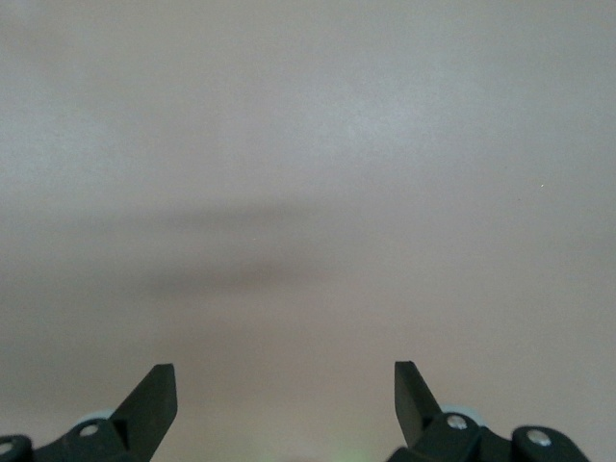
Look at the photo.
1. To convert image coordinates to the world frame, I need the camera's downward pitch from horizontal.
79 deg
